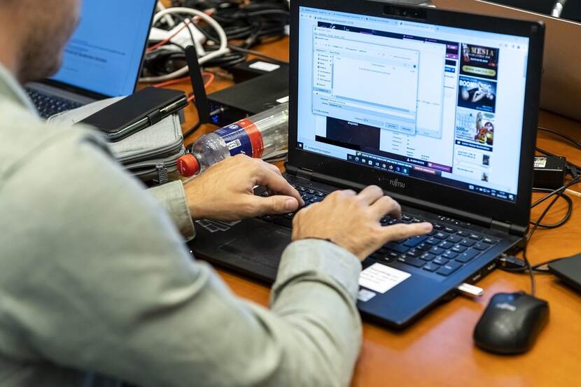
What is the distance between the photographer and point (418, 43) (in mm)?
1129

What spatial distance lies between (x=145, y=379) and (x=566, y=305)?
59cm

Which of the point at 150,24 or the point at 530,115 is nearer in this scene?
the point at 530,115

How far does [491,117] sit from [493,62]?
8cm

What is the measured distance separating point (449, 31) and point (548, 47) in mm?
377

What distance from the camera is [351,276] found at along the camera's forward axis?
0.94 meters

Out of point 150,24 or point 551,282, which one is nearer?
point 551,282

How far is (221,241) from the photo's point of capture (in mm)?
1189

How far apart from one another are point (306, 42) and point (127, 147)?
0.38m

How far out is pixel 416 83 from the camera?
45.3 inches

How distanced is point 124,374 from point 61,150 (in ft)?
0.71

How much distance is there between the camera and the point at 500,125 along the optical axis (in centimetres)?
108

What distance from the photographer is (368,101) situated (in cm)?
121

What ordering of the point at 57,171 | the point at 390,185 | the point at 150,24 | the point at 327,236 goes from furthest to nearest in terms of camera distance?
the point at 150,24 → the point at 390,185 → the point at 327,236 → the point at 57,171

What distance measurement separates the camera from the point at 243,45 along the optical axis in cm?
210

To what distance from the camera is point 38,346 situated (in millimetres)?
688

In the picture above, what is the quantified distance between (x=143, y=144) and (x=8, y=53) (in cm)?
60

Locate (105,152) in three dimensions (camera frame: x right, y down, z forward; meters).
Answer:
(-0.18, -0.04, 0.73)

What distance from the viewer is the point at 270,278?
1.08m

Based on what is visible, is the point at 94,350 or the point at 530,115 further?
the point at 530,115

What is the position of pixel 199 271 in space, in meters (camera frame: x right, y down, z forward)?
(-0.09, 0.07, 0.72)

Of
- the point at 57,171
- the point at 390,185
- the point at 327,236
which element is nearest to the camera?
the point at 57,171

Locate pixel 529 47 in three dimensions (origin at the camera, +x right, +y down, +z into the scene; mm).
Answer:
(324, -197, 1024)
